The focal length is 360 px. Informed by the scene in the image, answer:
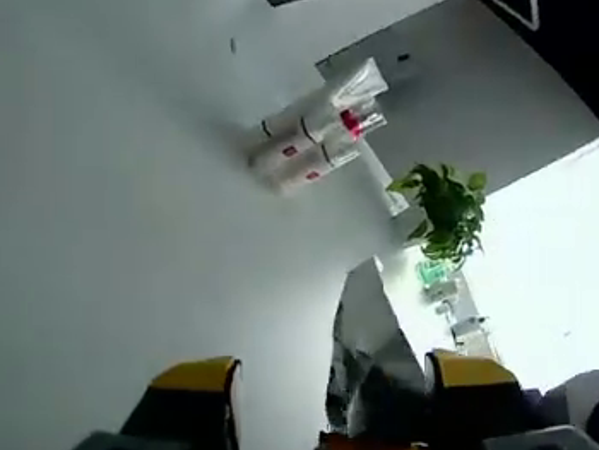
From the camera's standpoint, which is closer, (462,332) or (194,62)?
(194,62)

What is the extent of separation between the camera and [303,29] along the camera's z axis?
271.6 cm

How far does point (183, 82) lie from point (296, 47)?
2.728ft

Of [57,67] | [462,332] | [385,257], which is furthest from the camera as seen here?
[462,332]

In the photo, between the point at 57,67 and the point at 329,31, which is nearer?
the point at 57,67

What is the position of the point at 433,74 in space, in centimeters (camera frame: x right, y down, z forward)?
(125.0, -140.8, 301.5)

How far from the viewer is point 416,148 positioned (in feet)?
9.46

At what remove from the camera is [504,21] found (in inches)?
112.61

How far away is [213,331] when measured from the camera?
253 millimetres

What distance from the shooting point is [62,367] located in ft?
0.46

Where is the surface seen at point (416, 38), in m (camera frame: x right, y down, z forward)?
(1.187, -1.919, 3.229)

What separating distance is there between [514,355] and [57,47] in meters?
2.68

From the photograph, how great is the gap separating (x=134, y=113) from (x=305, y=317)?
267mm

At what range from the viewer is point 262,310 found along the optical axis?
0.32m

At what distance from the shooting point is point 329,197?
0.68m

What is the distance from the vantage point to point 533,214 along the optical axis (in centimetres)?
230.4

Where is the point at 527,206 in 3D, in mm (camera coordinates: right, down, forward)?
(1720, -112, 2341)

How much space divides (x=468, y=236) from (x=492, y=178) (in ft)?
5.61

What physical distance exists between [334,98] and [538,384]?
98.22 inches

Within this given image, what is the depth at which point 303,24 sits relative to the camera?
2.68 metres

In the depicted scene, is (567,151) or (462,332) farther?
(567,151)

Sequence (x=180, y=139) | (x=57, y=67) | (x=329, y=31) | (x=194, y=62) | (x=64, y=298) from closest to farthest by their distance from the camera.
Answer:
(x=64, y=298) → (x=57, y=67) → (x=180, y=139) → (x=194, y=62) → (x=329, y=31)

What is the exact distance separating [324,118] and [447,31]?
360.1cm
